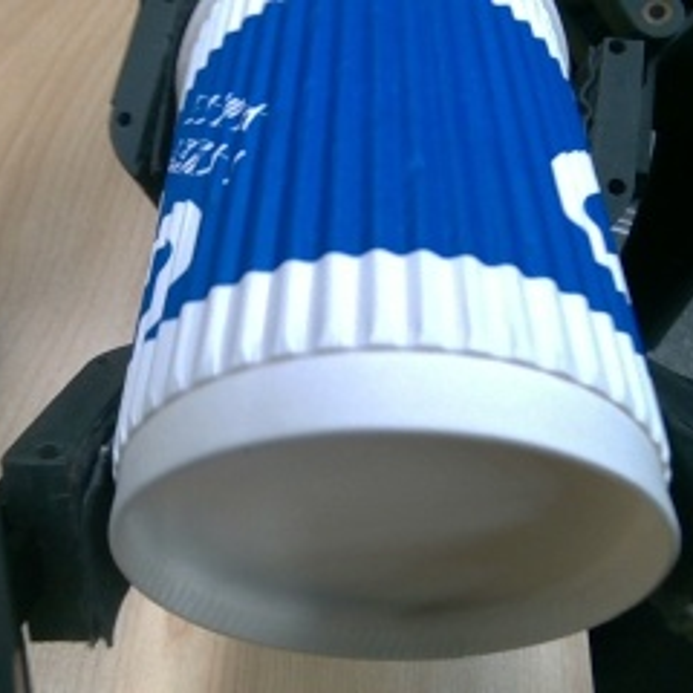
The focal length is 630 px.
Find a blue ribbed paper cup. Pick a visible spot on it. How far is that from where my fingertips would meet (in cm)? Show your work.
Where the fingertips would meet: at (351, 388), depth ≈ 11.4 cm
Blue ribbed paper cup: at (394, 443), depth ≈ 5.5 cm
Ahead = object depth − fingertip depth = 5.5 − 11.4 = -5.9 cm
Right of the fingertips ≈ -0.1 cm
Down from the fingertips ≈ 0.1 cm
Distance = √(ahead² + right² + down²) = √((-5.9)² + (-0.1)² + 0.1²) = 5.9 cm
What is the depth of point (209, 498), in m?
0.067
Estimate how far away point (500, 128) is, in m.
0.071
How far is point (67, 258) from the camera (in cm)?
24.8
